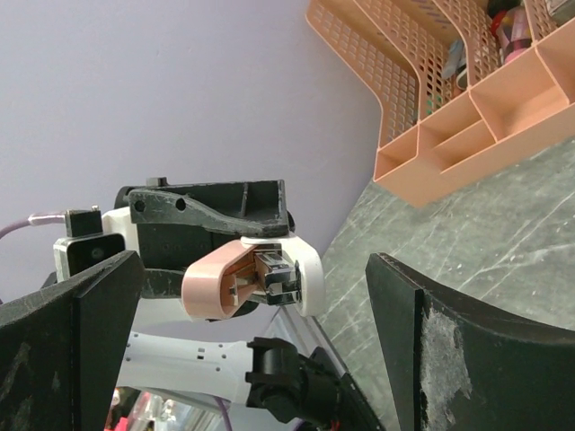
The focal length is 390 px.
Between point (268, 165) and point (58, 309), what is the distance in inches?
26.01

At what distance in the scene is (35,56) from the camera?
0.598m

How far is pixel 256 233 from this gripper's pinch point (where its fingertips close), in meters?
0.036

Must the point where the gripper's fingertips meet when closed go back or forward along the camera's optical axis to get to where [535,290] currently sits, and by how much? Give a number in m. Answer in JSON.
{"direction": "forward", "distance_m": 0.252}

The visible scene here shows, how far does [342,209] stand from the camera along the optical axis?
2.624ft

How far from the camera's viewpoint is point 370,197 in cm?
74.4

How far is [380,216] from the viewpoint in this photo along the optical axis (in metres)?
0.688

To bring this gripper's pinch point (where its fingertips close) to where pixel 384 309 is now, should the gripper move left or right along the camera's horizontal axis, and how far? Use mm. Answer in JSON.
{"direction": "right", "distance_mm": 44}

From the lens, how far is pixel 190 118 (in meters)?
0.680

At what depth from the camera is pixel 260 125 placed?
2.347 feet

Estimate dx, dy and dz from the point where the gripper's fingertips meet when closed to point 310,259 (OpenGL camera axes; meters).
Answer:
(0.022, 0.001, -0.007)

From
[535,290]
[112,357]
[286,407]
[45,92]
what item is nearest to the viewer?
[112,357]

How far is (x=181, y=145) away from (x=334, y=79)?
0.307 metres

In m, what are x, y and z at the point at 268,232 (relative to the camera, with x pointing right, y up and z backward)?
(-0.009, -0.008, -0.182)

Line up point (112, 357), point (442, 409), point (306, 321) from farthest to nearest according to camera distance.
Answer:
point (306, 321)
point (112, 357)
point (442, 409)

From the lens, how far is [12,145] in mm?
619

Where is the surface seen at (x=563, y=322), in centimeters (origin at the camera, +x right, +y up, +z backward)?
(25.2, -9.8, -36.5)

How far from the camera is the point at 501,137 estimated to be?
0.486 meters

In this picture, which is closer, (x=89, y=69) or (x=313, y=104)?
(x=89, y=69)

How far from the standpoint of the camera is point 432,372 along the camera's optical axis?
0.092 metres

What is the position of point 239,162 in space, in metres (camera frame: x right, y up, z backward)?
(-0.090, 0.100, -0.723)

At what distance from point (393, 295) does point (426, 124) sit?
482 millimetres

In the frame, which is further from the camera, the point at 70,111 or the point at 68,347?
the point at 70,111

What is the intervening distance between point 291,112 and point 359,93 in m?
0.139

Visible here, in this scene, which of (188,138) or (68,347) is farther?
(188,138)

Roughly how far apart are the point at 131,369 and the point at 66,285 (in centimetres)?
41.8

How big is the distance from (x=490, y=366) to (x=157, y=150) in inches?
26.82
